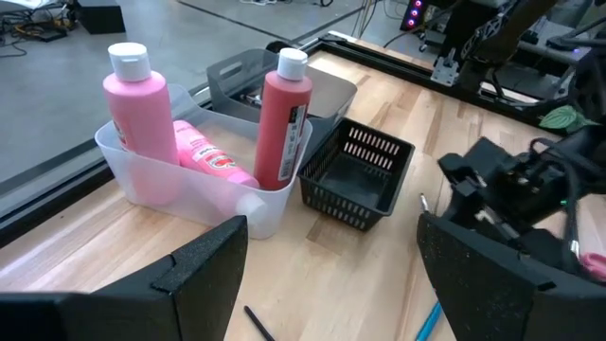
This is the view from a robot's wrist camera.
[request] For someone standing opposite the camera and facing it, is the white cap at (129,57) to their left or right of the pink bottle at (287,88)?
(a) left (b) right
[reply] (b) right
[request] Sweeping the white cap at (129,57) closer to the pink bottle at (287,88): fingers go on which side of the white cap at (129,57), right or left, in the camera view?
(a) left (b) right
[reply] (a) left
